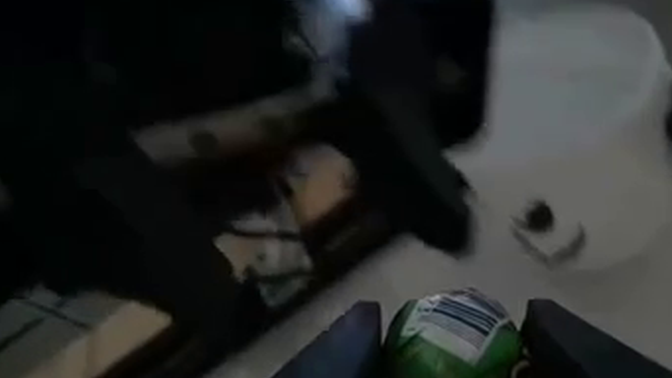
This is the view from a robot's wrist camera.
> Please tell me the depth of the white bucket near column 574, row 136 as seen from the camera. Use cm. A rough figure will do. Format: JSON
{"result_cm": 36}
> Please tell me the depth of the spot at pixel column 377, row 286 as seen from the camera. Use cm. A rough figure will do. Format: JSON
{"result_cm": 52}
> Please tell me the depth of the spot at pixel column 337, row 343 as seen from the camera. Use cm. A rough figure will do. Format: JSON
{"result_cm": 8}
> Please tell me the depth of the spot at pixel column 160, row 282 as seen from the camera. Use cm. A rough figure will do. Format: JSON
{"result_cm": 15}
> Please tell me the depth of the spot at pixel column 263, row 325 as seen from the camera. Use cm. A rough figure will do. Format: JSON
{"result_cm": 54}
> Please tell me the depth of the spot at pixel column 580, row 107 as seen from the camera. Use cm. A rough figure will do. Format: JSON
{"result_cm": 37}
